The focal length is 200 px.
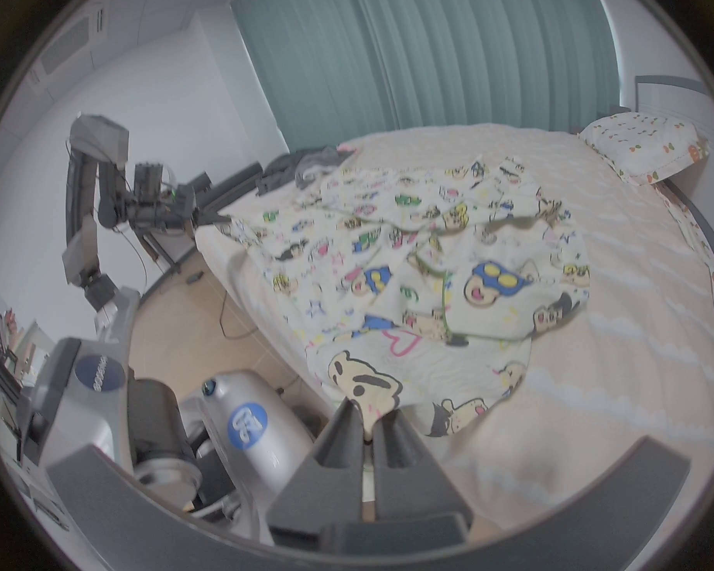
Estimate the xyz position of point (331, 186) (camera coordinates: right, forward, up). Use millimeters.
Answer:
(-73, 530, 278)

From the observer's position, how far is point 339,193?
1.533ft

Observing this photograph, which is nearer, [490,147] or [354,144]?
[490,147]

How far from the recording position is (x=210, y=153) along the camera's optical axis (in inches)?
68.16

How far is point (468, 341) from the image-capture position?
134 mm

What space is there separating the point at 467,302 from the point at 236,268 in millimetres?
428

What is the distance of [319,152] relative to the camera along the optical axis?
70.4 cm

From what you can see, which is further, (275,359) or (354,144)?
(354,144)

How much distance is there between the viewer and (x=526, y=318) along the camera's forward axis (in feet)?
0.393

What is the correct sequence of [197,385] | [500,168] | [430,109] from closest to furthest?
[500,168] < [197,385] < [430,109]

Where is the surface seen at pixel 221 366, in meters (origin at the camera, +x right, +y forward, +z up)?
(-0.627, 0.785, -0.373)

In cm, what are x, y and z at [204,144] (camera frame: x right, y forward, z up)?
(-173.4, 163.0, 158.6)

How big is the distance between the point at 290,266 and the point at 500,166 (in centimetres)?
43.9

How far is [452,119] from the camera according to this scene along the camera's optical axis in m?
1.150

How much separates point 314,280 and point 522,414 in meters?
0.256

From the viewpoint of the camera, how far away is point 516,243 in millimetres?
191

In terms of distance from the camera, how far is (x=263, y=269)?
0.317m

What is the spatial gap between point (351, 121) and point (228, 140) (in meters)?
1.480

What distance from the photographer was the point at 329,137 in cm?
189.0

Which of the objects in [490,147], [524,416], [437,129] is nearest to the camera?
[524,416]

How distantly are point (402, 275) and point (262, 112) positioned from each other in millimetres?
2986

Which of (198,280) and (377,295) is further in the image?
(198,280)

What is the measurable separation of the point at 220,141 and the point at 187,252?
1.405 meters
